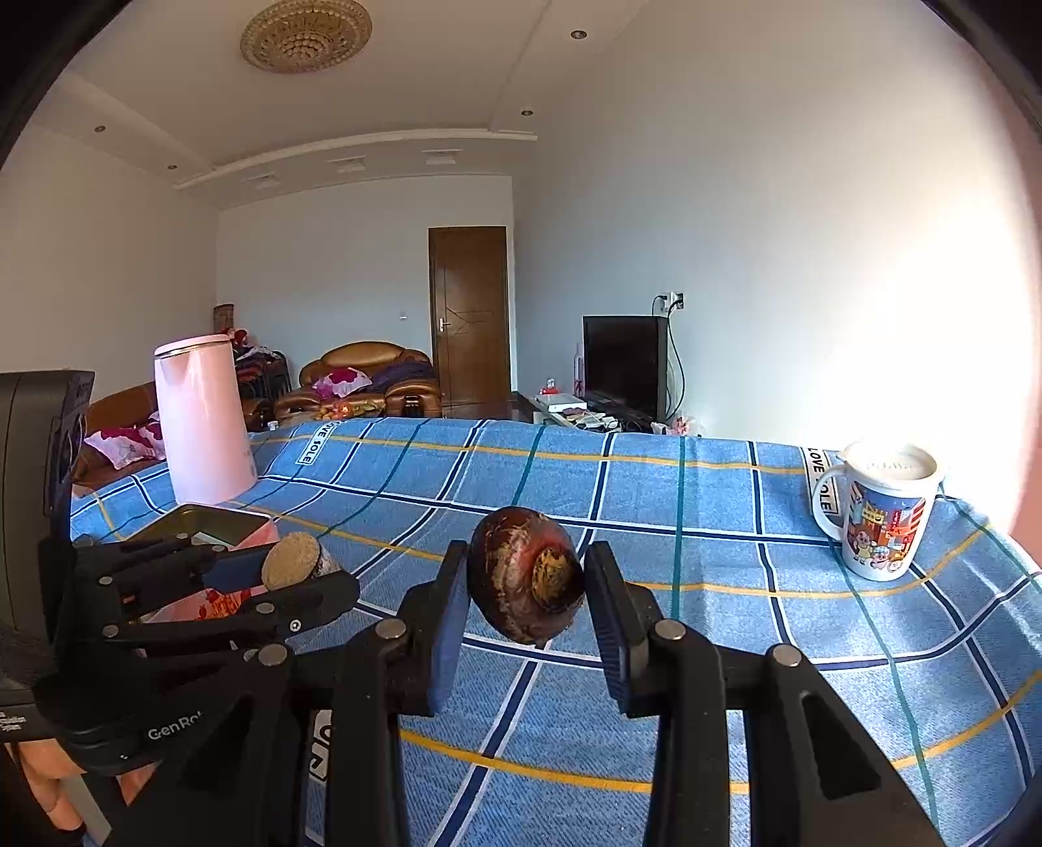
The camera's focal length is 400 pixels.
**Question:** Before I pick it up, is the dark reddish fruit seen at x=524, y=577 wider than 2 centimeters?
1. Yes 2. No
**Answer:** 1.

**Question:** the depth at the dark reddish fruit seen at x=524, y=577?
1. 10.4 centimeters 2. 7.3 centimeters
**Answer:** 1.

